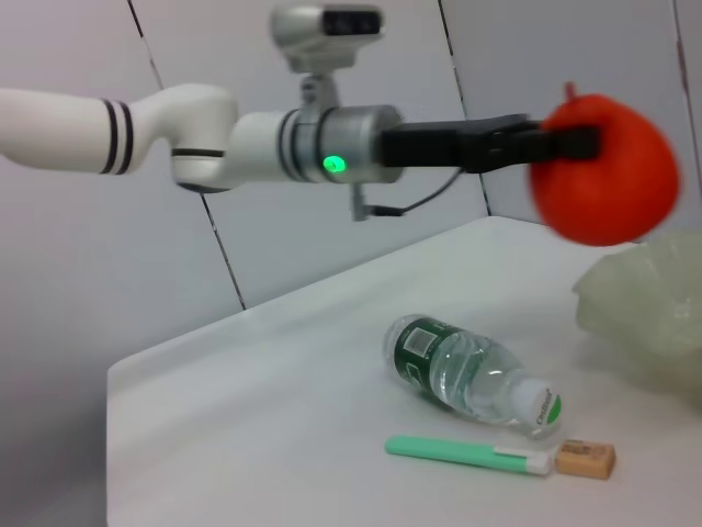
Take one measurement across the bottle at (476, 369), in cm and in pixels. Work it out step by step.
Real size ≈ 5.9 cm
Opposite edges: (456, 410), (491, 340)
Size in pixels = sqrt((491 - 456)^2 + (410 - 340)^2) = 78 px
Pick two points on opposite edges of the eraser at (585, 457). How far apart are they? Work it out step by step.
Real size ≈ 2.2 cm
Opposite edges: (583, 475), (587, 441)
Size in pixels = sqrt((587 - 583)^2 + (475 - 441)^2) = 34 px
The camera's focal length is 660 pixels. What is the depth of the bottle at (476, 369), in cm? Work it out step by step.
Distance = focal length * real size / size in pixels = 660 * 5.9 / 78 = 49.9 cm
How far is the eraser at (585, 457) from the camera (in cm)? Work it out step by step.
Distance = focal length * real size / size in pixels = 660 * 2.2 / 34 = 42.7 cm
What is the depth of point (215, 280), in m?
0.927
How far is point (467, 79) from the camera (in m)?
0.946
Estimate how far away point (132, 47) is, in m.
0.827
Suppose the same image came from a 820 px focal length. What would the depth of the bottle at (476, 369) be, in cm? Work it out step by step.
Distance = focal length * real size / size in pixels = 820 * 5.9 / 78 = 62.0 cm
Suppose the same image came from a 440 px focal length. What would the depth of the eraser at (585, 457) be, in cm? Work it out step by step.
Distance = focal length * real size / size in pixels = 440 * 2.2 / 34 = 28.5 cm
